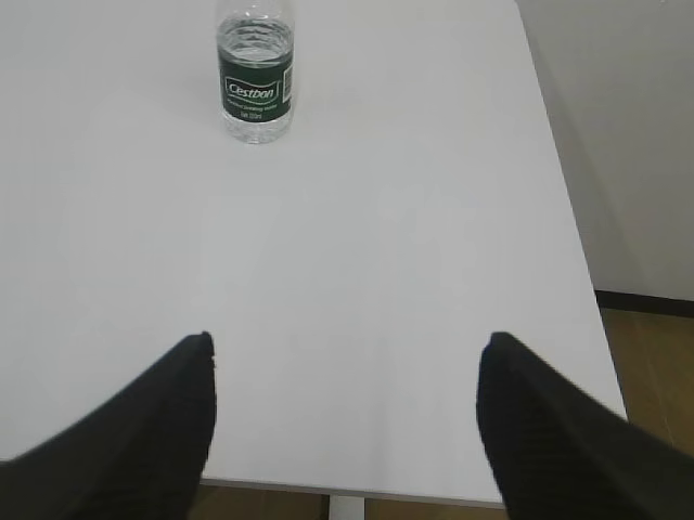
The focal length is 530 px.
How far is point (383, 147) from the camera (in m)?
0.493
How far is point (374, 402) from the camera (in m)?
0.344
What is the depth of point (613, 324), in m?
1.324
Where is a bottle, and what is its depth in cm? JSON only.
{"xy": [255, 79], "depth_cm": 41.7}
